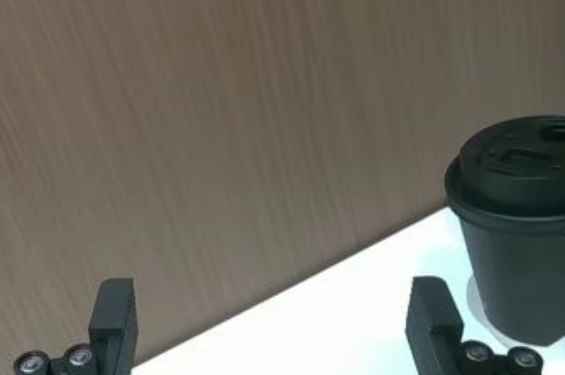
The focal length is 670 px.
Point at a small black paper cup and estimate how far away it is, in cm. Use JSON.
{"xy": [543, 235], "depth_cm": 29.4}
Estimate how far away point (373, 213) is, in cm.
47.3
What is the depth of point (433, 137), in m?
0.476
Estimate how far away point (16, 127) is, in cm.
35.2
